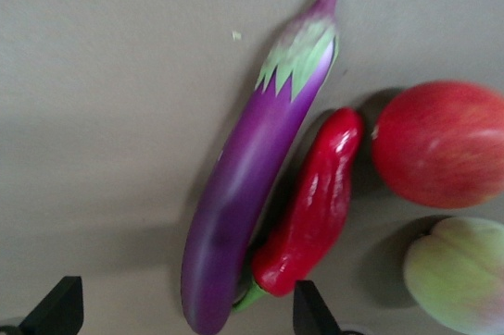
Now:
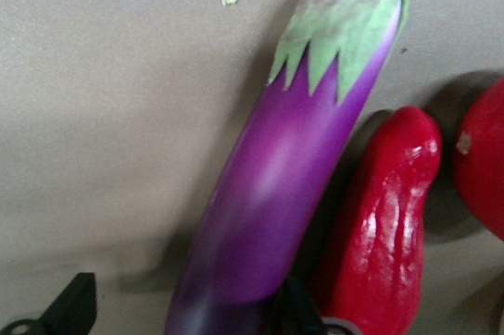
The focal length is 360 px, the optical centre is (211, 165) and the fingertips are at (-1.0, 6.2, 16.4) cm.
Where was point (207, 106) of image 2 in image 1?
[219, 100]
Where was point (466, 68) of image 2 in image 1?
[385, 85]
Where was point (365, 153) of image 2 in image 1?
[316, 135]
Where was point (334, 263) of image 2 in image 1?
[292, 202]
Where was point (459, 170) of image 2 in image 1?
[373, 149]
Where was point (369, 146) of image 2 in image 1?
[319, 131]
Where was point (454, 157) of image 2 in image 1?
[371, 141]
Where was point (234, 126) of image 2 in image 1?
[235, 113]
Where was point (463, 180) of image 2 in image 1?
[375, 156]
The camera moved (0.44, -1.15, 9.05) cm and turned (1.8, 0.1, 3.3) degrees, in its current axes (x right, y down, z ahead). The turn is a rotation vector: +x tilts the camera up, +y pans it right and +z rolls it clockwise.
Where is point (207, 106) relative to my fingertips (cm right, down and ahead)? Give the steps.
Match in image 1: (219, 100)
Lens distortion: small
Without the rotation = (219, 100) rotated by (-1.8, -0.1, -3.3) degrees = (215, 111)
Disparity in x = 215 - 207 = 8 px, too small to triangulate
Depth by eye ≈ 14.7 cm
Right of the camera = (x - centre x) * depth / focal length = (207 - 211) * 14.7 / 360 = -0.2 cm
Down from the camera = (y - centre y) * depth / focal length = (106 - 165) * 14.7 / 360 = -2.4 cm
From the fingertips = (right, down, depth) - fingertips = (-0.2, -2.4, 14.7) - (-1.0, 6.2, 16.4) = (0.8, -8.6, -1.7) cm
Between the fingers? no
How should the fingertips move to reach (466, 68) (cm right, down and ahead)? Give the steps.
Match in image 1: (385, 85)
Lens distortion: small
Without the rotation = (385, 85) rotated by (-1.8, -0.1, -3.3) degrees = (379, 87)
Disparity in x = 379 - 466 = -87 px
Pixels from centre = 379 - 211 = 168 px
Depth = (focal length * move right - pixels from centre * move ahead) / disparity = (360 * 0.44 - 168 * 9.05) / (-87) = (158.4 - 1520.4) / (-87) = -1362 / (-87) = 15.7 cm
Right of the camera ≈ 11.3 cm
Down from the camera ≈ -4.3 cm
From the fingertips = (right, down, depth) - fingertips = (11.3, -4.3, 15.7) - (-1.0, 6.2, 16.4) = (12.3, -10.5, -0.7) cm
Between the fingers? no
